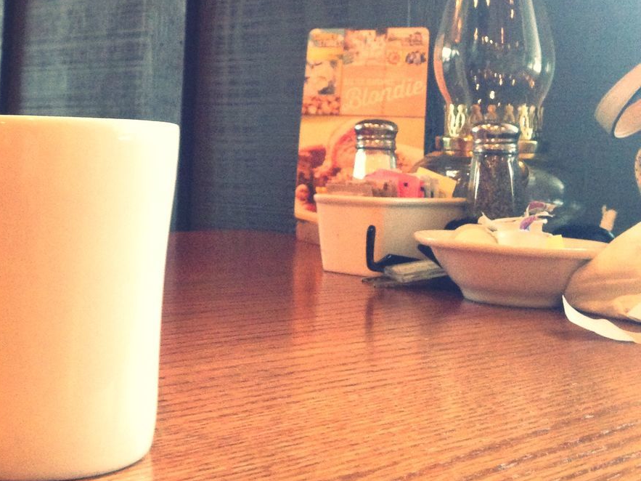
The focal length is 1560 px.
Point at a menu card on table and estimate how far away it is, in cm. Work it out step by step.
Pixel: (353, 99)
Opposite edges: (297, 235), (399, 27)
Size in pixels = √((399 − 297)² + (235 − 27)²) = 232 px
Real size ≈ 18.3 cm
Distance = focal length × real size / size in pixels = 1560 × 18.3 / 232 = 123.1 cm
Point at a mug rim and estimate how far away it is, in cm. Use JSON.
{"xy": [24, 120], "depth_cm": 46.6}
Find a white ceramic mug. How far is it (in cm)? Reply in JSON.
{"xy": [1, 289], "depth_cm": 46.4}
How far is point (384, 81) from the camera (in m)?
1.22
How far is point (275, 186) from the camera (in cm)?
149.3
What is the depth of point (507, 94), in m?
1.06
